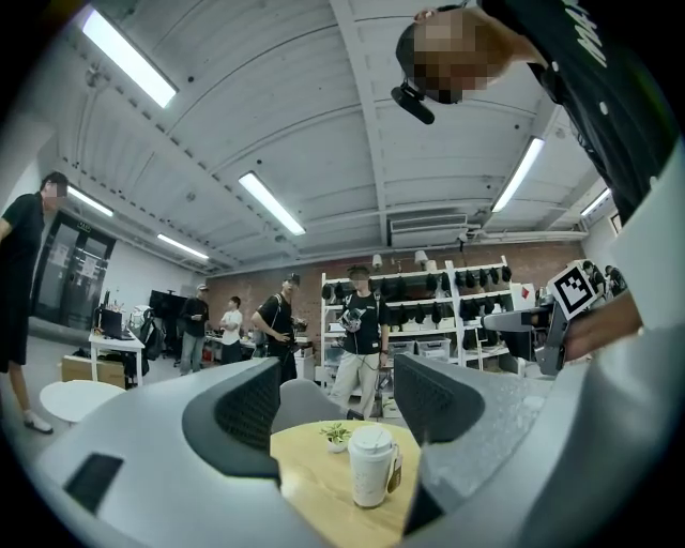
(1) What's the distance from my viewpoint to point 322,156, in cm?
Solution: 159.0 cm
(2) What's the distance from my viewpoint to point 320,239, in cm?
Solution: 335.7 cm
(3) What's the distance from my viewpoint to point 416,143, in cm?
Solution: 139.6 cm
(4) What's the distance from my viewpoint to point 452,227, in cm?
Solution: 238.1 cm
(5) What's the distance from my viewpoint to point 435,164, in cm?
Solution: 161.4 cm
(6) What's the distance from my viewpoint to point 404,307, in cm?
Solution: 220.9 cm
